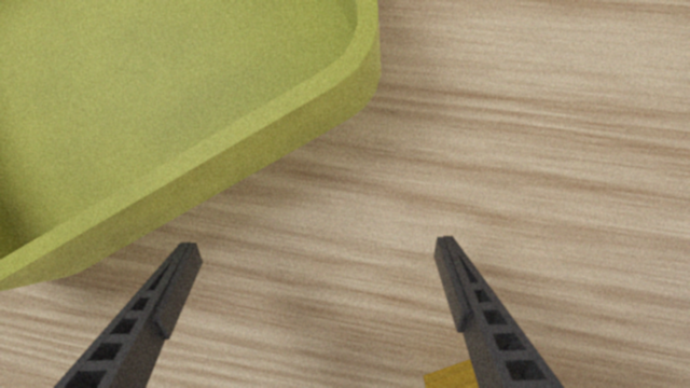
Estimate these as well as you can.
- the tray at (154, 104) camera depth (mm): 164
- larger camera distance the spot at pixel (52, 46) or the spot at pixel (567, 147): spot at pixel (52, 46)
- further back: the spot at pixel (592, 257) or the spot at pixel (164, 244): spot at pixel (164, 244)
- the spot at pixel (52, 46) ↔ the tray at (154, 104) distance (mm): 61
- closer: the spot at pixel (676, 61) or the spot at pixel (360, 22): spot at pixel (360, 22)
